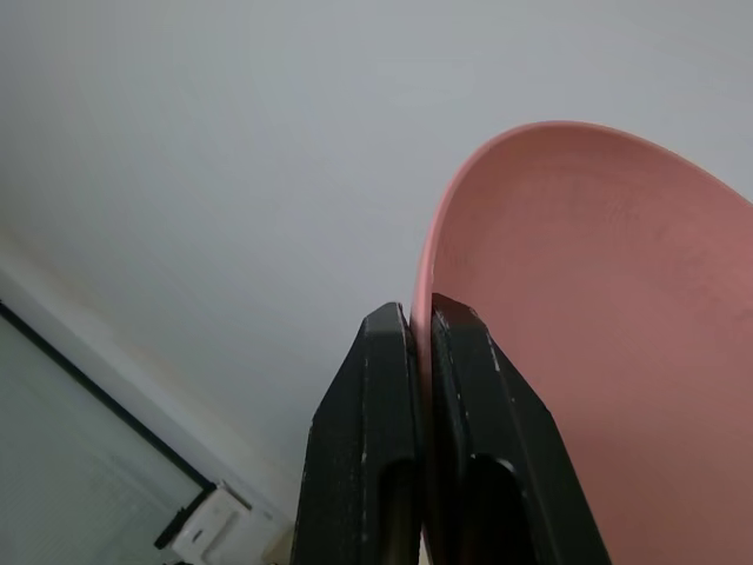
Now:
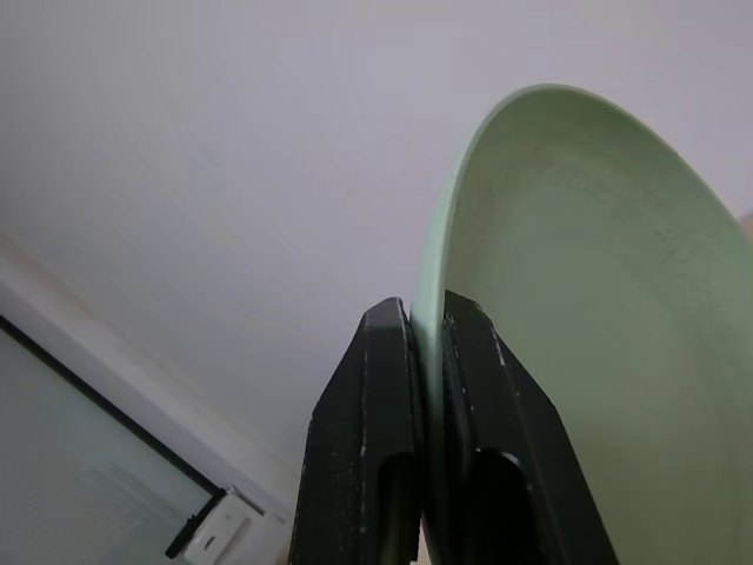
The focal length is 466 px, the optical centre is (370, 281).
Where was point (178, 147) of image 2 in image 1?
[169, 152]
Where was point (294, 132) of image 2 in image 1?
[281, 143]
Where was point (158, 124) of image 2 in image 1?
[149, 128]
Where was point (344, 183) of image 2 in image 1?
[328, 195]
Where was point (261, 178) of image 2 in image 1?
[249, 186]
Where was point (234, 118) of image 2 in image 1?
[223, 127]
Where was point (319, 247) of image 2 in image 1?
[304, 256]
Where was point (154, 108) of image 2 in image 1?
[146, 113]
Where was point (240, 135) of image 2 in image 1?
[229, 144]
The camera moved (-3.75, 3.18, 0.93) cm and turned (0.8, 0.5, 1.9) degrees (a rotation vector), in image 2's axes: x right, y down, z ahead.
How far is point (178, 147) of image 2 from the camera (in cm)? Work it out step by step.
Match in image 1: (169, 152)
Lens distortion: small
With the camera's turn undone = (169, 152) rotated by (-0.8, -0.5, -1.9) degrees = (161, 165)
Parallax in y = 165 − 147 = 18 px
Pixels from centre = 165 − 281 = -116 px
Depth = (focal length × move down − pixels from centre × move ahead) ÷ parallax = (466 × 3.18 − (-116) × 0.93) ÷ 18 = (1481.88 − (-107.88)) ÷ 18 = 1589.76 ÷ 18 = 88.3 cm
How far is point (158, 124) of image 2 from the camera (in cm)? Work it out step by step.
Match in image 1: (149, 128)
Lens distortion: small
With the camera's turn undone = (149, 128) rotated by (-0.8, -0.5, -1.9) degrees = (140, 142)
Parallax in x = 140 − 158 = -18 px
Pixels from centre = 140 − 370 = -230 px
Depth = (focal length × move right − pixels from centre × move ahead) ÷ parallax = (466 × (-3.75) − (-230) × 0.93) ÷ (-18) = (-1747.5 − (-213.9)) ÷ (-18) = -1533.6 ÷ (-18) = 85.2 cm
